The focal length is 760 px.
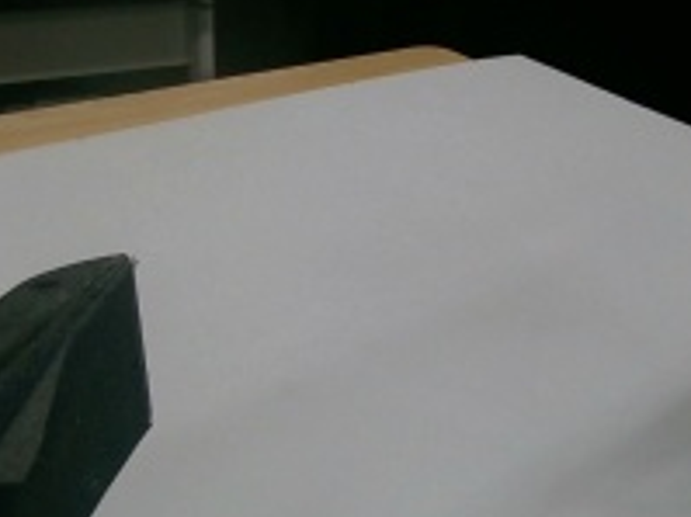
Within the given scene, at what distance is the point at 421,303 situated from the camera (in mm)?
340

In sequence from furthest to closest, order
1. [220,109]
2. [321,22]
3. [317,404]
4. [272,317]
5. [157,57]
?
1. [321,22]
2. [157,57]
3. [220,109]
4. [272,317]
5. [317,404]

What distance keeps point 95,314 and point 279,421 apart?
198 mm

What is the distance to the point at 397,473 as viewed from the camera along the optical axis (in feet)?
0.838

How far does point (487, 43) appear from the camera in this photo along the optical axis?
1604 millimetres

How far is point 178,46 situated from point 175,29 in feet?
0.141

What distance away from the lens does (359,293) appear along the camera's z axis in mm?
344

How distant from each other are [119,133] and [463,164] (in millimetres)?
207

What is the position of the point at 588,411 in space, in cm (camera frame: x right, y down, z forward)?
(9.5, 6.0, 28.7)

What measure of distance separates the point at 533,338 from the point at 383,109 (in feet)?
0.847

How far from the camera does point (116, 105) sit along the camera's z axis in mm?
546

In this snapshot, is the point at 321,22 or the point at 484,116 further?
the point at 321,22

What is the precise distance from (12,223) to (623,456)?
290mm

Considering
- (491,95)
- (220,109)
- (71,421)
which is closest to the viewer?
(71,421)

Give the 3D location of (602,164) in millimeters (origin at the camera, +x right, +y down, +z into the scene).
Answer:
(171, -62, 485)

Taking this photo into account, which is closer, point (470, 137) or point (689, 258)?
point (689, 258)

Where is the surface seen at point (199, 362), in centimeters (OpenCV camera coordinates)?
(-5.5, 4.0, 29.6)

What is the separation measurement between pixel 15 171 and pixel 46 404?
0.373 meters

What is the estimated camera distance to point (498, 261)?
375 millimetres

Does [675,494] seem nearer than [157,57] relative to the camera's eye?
Yes

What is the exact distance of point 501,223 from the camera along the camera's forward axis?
1.338ft

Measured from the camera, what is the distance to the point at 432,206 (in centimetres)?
41.7

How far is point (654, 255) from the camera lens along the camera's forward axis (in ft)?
1.284
